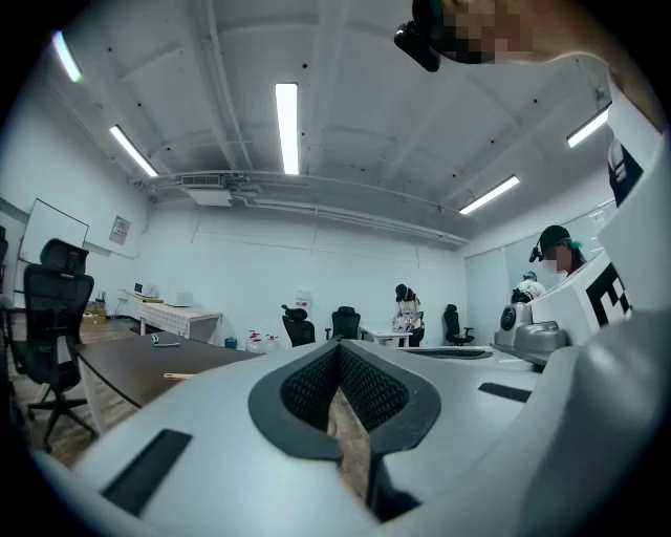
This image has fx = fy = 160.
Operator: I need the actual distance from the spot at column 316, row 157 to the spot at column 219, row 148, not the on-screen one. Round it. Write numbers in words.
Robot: one hundred ninety-seven centimetres
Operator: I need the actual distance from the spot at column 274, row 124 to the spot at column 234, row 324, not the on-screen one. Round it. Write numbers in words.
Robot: three hundred sixty-six centimetres
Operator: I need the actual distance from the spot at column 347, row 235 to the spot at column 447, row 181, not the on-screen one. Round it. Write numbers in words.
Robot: three hundred three centimetres
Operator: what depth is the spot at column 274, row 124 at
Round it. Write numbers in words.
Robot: two hundred one centimetres
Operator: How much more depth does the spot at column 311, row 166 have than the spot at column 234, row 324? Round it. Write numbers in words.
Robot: sixty-one centimetres
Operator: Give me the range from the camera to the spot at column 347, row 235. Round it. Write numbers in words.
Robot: three hundred sixty-nine centimetres
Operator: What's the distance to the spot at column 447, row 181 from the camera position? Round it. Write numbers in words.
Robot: three hundred thirty-nine centimetres
